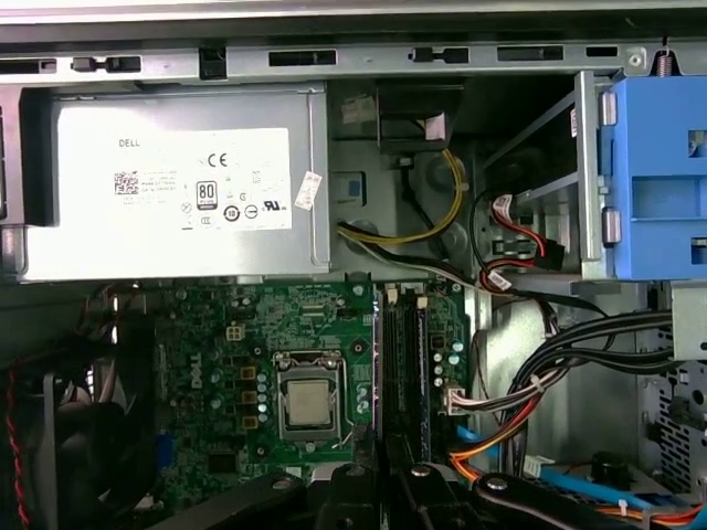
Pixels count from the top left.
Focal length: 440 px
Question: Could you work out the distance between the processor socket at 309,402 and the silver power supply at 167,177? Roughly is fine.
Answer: approximately 0.20 meters

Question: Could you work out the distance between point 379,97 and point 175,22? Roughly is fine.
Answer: approximately 0.09 meters

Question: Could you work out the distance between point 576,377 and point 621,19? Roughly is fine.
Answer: approximately 0.26 meters

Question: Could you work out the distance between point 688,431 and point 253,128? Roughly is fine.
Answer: approximately 0.35 meters

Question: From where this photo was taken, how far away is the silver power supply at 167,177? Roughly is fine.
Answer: approximately 0.18 meters

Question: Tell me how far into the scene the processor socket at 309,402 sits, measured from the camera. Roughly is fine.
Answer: approximately 0.32 meters

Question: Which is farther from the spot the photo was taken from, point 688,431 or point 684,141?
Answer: point 688,431

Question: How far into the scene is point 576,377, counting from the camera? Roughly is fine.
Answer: approximately 0.35 meters

